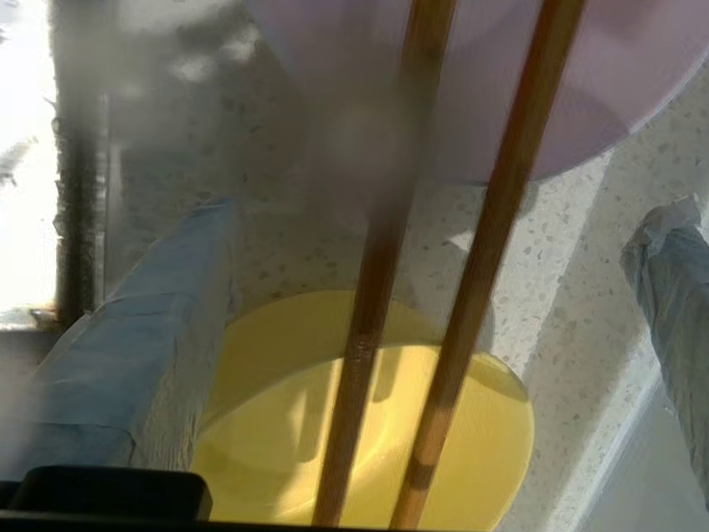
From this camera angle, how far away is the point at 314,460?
0.633ft

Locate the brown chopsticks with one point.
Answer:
(511, 165)

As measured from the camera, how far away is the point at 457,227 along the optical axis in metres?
0.178

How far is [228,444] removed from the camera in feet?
0.591

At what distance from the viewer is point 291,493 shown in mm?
194

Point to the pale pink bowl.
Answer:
[646, 39]

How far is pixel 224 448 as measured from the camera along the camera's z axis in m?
0.180

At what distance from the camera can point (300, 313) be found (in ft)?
0.515

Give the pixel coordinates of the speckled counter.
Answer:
(571, 266)

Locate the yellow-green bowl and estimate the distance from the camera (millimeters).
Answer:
(269, 423), 181 millimeters
